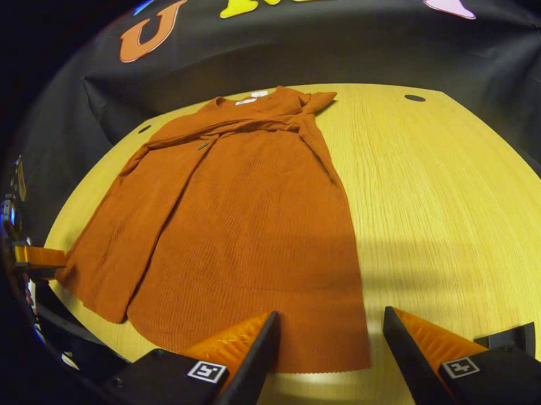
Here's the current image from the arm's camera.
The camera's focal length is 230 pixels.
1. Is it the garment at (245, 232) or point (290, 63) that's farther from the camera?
point (290, 63)
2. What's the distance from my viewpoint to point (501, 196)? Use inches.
6.0 in
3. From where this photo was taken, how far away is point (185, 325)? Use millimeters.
146 mm
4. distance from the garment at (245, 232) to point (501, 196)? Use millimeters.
293 mm
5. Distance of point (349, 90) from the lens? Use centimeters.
49.7 cm
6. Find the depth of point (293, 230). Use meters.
0.194 m
